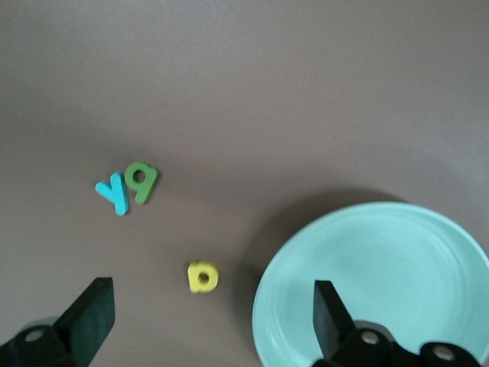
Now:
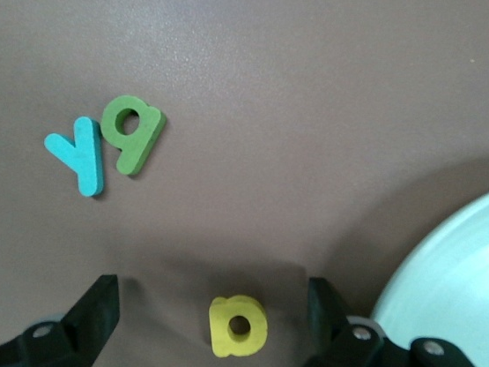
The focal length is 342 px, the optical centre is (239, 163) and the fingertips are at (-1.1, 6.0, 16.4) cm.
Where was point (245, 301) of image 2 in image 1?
[206, 264]
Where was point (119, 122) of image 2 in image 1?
[134, 176]
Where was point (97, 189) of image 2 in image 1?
[125, 211]
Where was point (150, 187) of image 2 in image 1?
[153, 208]
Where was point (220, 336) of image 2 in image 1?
[194, 282]
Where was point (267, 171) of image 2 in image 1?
[218, 197]
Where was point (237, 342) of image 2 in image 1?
[202, 285]
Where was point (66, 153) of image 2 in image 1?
[107, 193]
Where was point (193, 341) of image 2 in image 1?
[180, 285]
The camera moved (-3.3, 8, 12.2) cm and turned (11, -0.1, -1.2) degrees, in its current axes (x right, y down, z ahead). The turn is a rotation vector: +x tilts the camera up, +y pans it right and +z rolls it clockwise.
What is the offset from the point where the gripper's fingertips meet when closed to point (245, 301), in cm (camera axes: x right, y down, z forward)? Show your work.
Match in image 1: (206, 264)
Lens distortion: small
Without the rotation = (206, 264) rotated by (-11, 0.1, 1.2) degrees = (201, 340)
Disparity in x = 201 - 245 = -44 px
Pixels from centre = 201 - 239 = -38 px
Depth = (focal length × move right - pixels from centre × move ahead) / disparity = (342 × (-3.3) - (-38) × 12.2) / (-44) = (-1128.6 - (-463.6)) / (-44) = -665 / (-44) = 15.1 cm
Right of the camera = (x - centre x) × depth / focal length = (245 - 239) × 15.1 / 342 = 0.3 cm
Down from the camera = (y - centre y) × depth / focal length = (301 - 163) × 15.1 / 342 = 6.1 cm
From the fingertips = (right, down, depth) - fingertips = (0.3, 6.1, 15.1) - (-1.1, 6.0, 16.4) = (1.4, 0.1, -1.3) cm
Between the fingers? yes
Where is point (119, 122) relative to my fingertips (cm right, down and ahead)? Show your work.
Match in image 1: (134, 176)
Lens distortion: small
Without the rotation = (134, 176) rotated by (-11, 0.1, 1.2) degrees = (131, 241)
Disparity in y = 241 - 122 = 119 px
Pixels from centre = 241 - 163 = 78 px
Depth = (focal length × move down - pixels from centre × move ahead) / disparity = (342 × 8 - 78 × 12.2) / 119 = (2736 - 951.6) / 119 = 1784.4 / 119 = 15.0 cm
Right of the camera = (x - centre x) × depth / focal length = (119 - 239) × 15.0 / 342 = -5.3 cm
Down from the camera = (y - centre y) × depth / focal length = (122 - 163) × 15.0 / 342 = -1.8 cm
From the fingertips = (right, down, depth) - fingertips = (-5.3, -1.8, 15.0) - (-1.1, 6.0, 16.4) = (-4.2, -7.8, -1.4) cm
Between the fingers? no
